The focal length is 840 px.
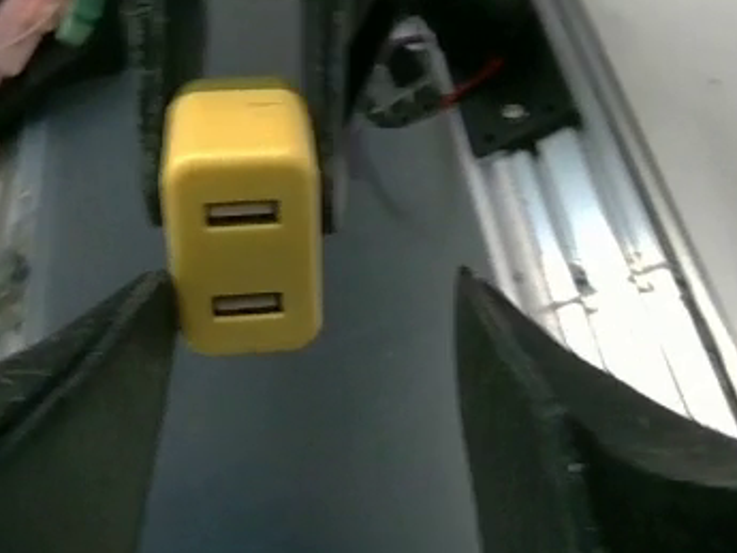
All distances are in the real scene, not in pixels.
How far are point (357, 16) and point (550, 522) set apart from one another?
4.93 inches

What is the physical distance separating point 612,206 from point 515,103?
0.305 feet

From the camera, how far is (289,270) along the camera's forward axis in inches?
5.71

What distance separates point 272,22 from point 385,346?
31.3 cm

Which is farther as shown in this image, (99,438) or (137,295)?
(137,295)

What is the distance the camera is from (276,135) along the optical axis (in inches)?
5.52

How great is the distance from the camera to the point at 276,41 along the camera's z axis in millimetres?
658

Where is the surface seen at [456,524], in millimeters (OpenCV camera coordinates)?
(44, 124, 440)

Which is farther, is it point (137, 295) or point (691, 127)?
point (691, 127)

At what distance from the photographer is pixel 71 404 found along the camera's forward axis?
92 mm

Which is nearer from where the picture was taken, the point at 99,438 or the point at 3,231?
the point at 99,438

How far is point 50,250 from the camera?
0.744 metres

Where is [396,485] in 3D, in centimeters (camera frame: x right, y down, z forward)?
(1.4, 11.2, 46.7)

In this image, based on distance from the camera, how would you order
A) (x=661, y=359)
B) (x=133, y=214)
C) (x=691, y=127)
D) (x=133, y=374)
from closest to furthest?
1. (x=133, y=374)
2. (x=661, y=359)
3. (x=691, y=127)
4. (x=133, y=214)

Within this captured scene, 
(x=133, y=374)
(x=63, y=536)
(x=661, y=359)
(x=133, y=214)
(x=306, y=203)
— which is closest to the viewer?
(x=63, y=536)

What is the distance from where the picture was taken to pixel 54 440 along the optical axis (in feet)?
0.286

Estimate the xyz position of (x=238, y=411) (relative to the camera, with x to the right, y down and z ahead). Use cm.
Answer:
(-8.4, 8.5, 54.9)

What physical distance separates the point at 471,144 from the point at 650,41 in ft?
0.393

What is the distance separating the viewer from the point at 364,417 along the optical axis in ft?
1.623

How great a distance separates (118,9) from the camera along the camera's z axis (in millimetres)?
767

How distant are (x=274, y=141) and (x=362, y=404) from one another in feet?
1.221

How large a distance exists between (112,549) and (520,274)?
0.382 meters

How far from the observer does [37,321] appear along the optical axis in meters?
0.713
